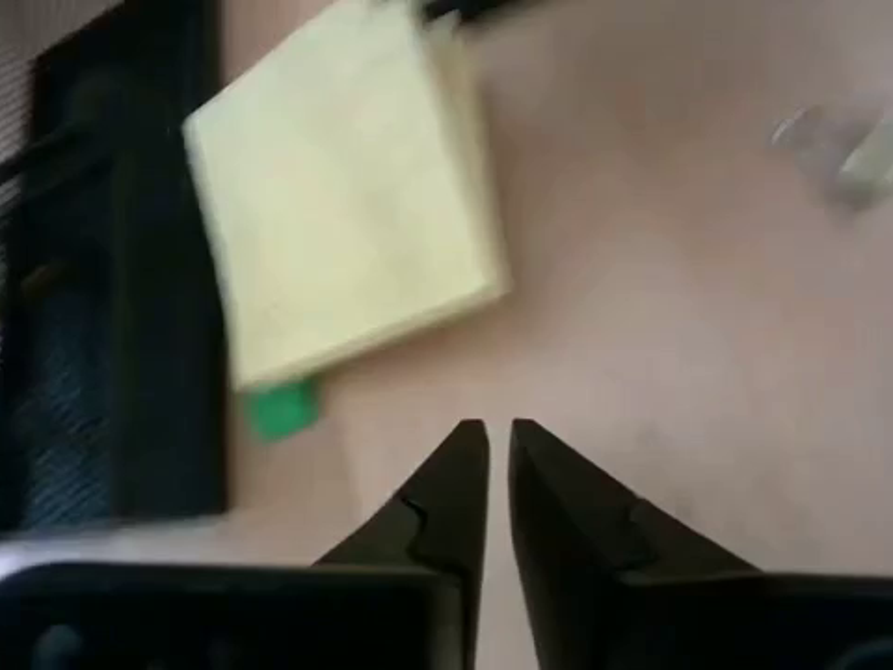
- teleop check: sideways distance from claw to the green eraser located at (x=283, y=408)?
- Left 5.5 cm.
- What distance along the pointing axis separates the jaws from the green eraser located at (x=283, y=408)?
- 5.5 cm.
